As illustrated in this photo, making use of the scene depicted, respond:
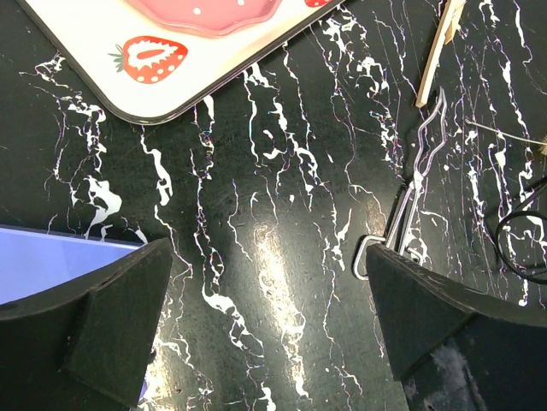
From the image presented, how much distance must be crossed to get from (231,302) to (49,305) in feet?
0.817

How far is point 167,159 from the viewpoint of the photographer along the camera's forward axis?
1.012ft

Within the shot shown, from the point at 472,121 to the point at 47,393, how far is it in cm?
45.2

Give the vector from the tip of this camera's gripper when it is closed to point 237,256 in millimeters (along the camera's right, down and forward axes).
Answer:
(-34, 26, 169)

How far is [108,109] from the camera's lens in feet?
0.941

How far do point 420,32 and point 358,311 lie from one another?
32.3 centimetres

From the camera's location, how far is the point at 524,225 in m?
0.401

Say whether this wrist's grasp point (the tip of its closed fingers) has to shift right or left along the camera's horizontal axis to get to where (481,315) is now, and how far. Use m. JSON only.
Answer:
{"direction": "right", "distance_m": 0.047}

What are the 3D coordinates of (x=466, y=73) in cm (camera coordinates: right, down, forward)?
(22.9, -16.2, 39.5)

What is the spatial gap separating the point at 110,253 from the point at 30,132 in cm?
12.4

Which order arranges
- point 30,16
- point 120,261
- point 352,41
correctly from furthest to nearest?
1. point 352,41
2. point 30,16
3. point 120,261

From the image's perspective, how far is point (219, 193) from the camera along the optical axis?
318mm

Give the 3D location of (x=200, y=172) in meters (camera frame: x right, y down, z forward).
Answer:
(-0.070, -0.034, 0.315)

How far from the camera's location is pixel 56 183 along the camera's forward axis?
28.6 cm

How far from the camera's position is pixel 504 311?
76 mm

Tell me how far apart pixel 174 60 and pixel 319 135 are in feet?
0.516

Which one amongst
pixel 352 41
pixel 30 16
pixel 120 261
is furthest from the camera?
pixel 352 41

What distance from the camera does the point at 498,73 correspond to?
0.407m

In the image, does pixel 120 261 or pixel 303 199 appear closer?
pixel 120 261

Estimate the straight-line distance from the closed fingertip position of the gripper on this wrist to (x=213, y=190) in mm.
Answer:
181

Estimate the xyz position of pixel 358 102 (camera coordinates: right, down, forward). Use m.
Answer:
(0.090, -0.115, 0.359)

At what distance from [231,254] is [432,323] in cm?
24.2

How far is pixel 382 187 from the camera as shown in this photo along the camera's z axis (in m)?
0.359

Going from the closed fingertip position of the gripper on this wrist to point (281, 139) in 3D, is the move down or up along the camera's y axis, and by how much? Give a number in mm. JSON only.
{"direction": "up", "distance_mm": 89}

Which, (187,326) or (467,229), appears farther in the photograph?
(467,229)

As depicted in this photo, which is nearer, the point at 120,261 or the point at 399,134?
the point at 120,261

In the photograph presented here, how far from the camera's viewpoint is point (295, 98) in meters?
0.342
